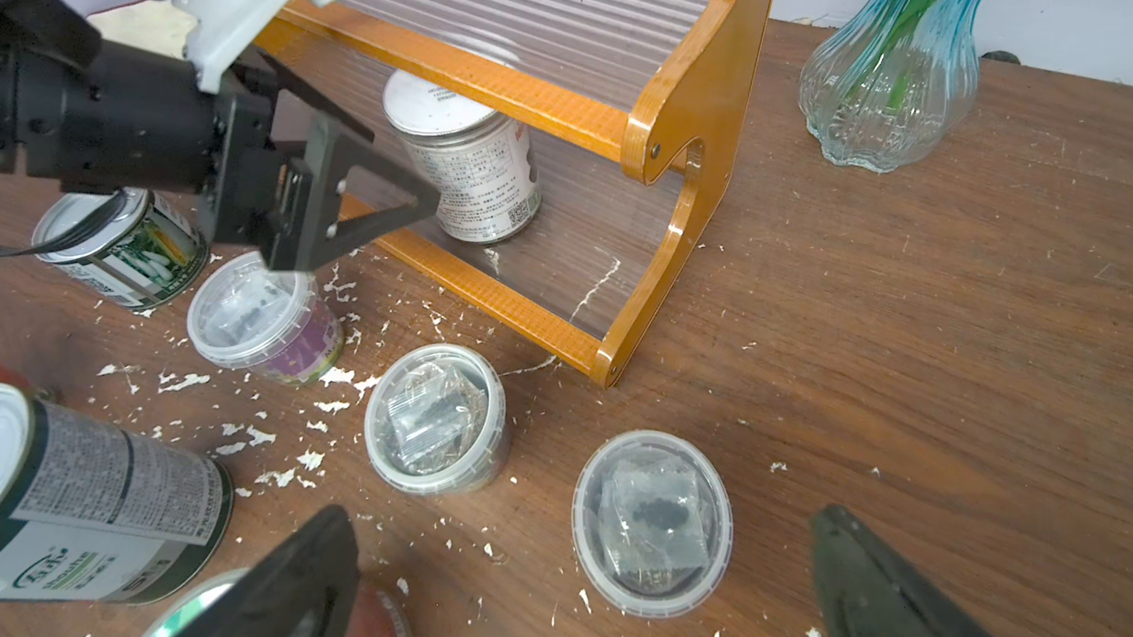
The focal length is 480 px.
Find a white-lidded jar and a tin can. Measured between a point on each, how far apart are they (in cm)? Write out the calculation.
White-lidded jar: pixel (462, 461), depth ≈ 22.4 cm
Tin can: pixel (40, 505), depth ≈ 19.1 cm
Offset across the image ≈ 16.0 cm
Depth offset = 22.4 - 19.1 = 3.3 cm
Straight-line distance = sqrt(offset across the image^2 + depth offset^2) = sqrt(16.0^2 + 3.3^2) = 16.3 cm
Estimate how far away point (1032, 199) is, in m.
0.36
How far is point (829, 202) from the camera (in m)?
0.37
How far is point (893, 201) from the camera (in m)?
0.36
